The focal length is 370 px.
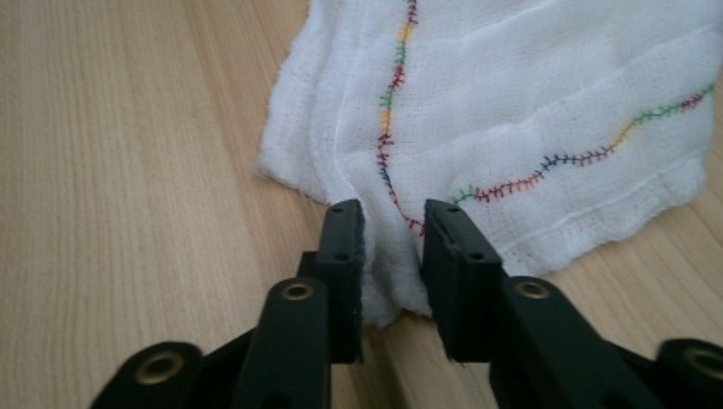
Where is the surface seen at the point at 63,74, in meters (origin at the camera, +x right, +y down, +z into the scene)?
(-0.110, -0.048, 0.136)

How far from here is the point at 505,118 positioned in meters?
0.13

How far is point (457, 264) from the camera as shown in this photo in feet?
0.23

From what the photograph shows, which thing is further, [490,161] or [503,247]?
[490,161]

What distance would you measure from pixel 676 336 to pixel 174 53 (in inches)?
7.74

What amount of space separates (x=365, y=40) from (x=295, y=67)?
0.03m

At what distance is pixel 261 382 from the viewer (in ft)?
0.16

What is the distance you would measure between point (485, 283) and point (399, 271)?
0.03m

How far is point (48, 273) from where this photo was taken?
0.10 metres

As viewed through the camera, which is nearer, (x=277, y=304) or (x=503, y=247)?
(x=277, y=304)

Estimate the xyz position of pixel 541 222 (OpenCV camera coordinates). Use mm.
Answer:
(56, 6, 115)

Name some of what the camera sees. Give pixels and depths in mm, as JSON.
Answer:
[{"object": "cloth", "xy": [527, 109], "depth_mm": 134}]

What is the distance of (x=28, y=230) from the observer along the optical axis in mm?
109

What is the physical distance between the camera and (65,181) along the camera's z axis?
117mm

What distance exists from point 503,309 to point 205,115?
0.383ft

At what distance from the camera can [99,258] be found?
4.23 inches

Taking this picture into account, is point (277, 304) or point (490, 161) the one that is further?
point (490, 161)

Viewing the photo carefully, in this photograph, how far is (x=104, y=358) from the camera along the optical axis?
0.315 ft
